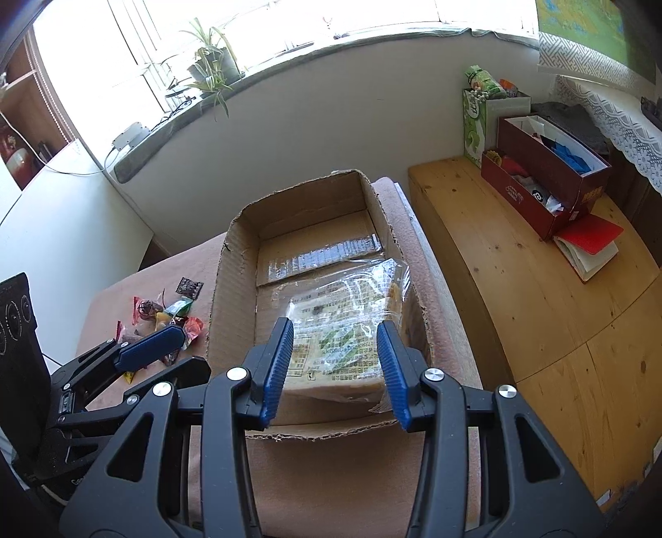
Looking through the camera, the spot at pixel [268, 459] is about 174 millimeters away.
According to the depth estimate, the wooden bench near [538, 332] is 363 millimeters from the camera.
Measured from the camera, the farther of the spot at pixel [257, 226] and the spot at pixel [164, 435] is the spot at pixel [257, 226].
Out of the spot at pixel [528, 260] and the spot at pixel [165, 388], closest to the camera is the spot at pixel [165, 388].
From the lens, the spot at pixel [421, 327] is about 156 millimeters away.
